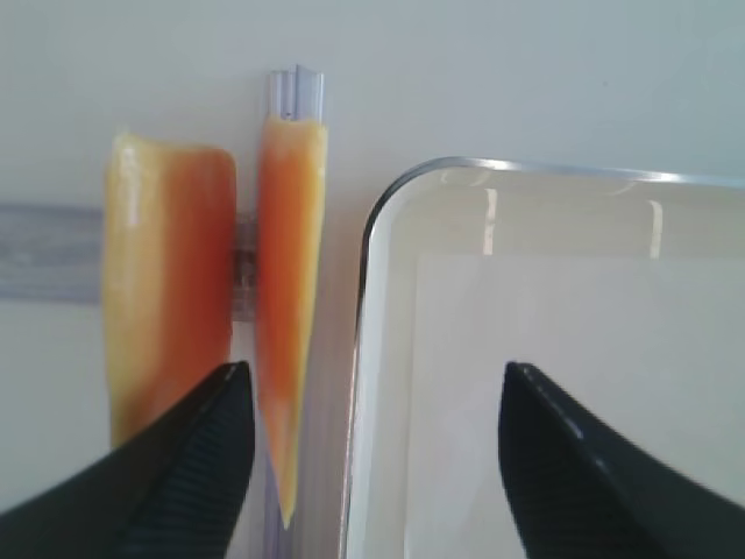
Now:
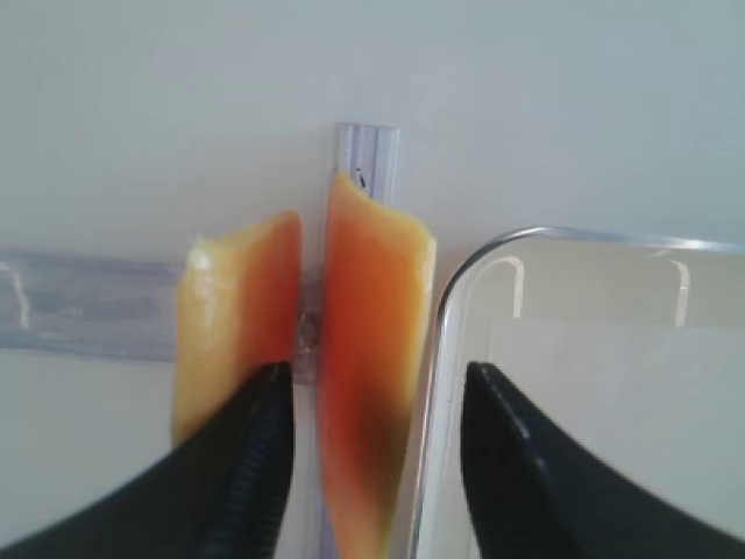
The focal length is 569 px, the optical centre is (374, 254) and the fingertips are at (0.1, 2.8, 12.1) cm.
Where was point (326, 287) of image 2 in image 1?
[259, 225]
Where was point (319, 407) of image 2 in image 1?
[257, 342]
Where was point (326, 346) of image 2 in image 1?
[260, 281]
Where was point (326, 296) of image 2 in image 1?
[259, 234]
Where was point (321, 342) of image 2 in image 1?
[257, 279]
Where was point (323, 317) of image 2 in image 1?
[257, 254]
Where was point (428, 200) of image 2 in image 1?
[354, 141]
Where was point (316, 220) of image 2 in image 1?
[249, 164]
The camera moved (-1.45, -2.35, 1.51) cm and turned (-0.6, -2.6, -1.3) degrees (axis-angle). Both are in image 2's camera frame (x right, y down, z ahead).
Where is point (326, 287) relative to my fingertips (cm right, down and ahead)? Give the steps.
Match in image 1: (259, 225)
Lens distortion: small
With the camera's turn undone = (259, 225) rotated by (0.6, 2.6, 1.3) degrees = (286, 217)
Parallax in y = 217 - 287 = -70 px
Pixels from centre = 217 - 254 = -37 px
Depth = (focal length * move down - pixels from centre * move ahead) / parallax = (569 * (-2.35) - (-37) * 1.51) / (-70) = (-1337.15 - (-55.87)) / (-70) = -1281.28 / (-70) = 18.3 cm
Right of the camera = (x - centre x) * depth / focal length = (326 - 374) * 18.3 / 569 = -1.5 cm
Down from the camera = (y - centre y) * depth / focal length = (287 - 254) * 18.3 / 569 = 1.1 cm
Offset = (right, down, depth) - fingertips = (-1.5, 1.1, 18.3) - (0.1, 2.8, 12.1) = (-1.6, -1.7, 6.2) cm
Between the fingers? no
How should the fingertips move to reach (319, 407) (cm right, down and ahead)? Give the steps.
Match in image 1: (257, 342)
Lens distortion: small
With the camera's turn undone = (257, 342) rotated by (0.6, 2.6, 1.3) degrees = (282, 333)
Parallax in y = 333 - 407 = -74 px
Pixels from centre = 333 - 254 = 79 px
Depth = (focal length * move down - pixels from centre * move ahead) / parallax = (569 * (-2.35) - 79 * 1.51) / (-74) = (-1337.15 - 119.29) / (-74) = -1456.44 / (-74) = 19.7 cm
Right of the camera = (x - centre x) * depth / focal length = (319 - 374) * 19.7 / 569 = -1.9 cm
Down from the camera = (y - centre y) * depth / focal length = (407 - 254) * 19.7 / 569 = 5.3 cm
Offset = (right, down, depth) - fingertips = (-1.9, 5.3, 19.7) - (0.1, 2.8, 12.1) = (-2.0, 2.5, 7.6) cm
Between the fingers? no
